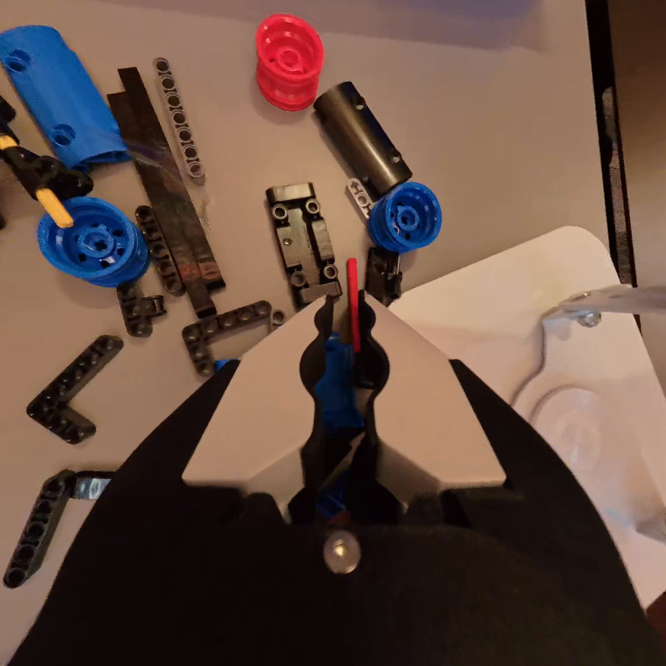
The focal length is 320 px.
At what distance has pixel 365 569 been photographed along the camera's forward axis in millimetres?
48

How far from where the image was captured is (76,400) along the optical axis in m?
0.137

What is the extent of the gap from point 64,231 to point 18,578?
12.9 centimetres

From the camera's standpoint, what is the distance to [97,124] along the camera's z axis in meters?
0.136

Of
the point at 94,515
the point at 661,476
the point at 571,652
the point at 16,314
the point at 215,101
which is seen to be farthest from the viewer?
the point at 661,476

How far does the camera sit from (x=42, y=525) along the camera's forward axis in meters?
0.127

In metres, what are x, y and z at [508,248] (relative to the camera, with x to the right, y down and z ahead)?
(0.105, -0.050, 0.185)

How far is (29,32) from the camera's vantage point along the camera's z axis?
13.2cm

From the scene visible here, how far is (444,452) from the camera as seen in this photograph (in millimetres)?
68

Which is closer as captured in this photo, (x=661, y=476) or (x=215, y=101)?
(x=215, y=101)

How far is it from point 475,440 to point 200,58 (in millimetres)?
201

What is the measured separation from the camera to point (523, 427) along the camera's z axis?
0.239 ft

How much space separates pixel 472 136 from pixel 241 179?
0.136 m

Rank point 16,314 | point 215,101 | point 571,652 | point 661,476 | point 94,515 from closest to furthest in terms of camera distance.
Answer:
point 571,652, point 94,515, point 16,314, point 215,101, point 661,476

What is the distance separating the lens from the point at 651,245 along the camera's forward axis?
20.9 cm

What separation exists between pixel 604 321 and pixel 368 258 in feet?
0.502

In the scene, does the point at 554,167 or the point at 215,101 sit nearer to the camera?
the point at 215,101

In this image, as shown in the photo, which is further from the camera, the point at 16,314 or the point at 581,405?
the point at 581,405

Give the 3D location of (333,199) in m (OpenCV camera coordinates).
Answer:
(0.001, -0.069, 0.165)

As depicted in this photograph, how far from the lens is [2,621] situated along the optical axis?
0.418ft

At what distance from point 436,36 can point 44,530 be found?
0.305 meters

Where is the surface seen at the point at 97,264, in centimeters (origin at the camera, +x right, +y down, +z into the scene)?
(-9.3, -2.7, 13.2)

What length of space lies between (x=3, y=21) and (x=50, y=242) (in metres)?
0.104
